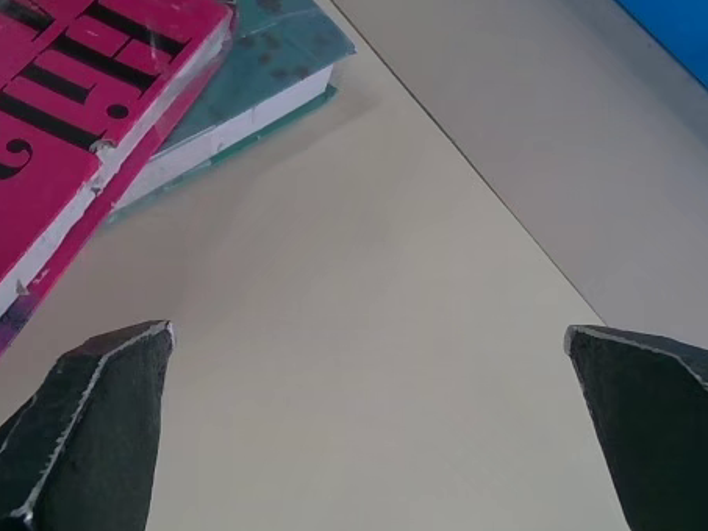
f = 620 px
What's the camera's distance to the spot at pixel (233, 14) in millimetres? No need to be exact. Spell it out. two hundred thirty-seven millimetres
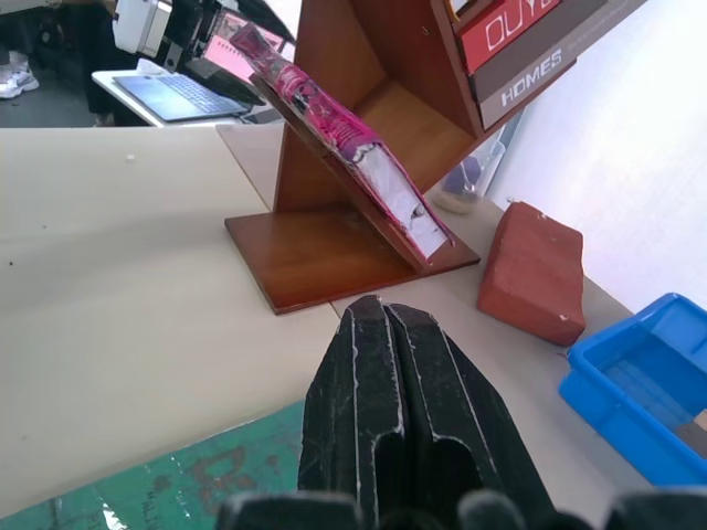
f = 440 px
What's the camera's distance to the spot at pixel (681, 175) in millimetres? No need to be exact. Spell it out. seven hundred fifty-two millimetres
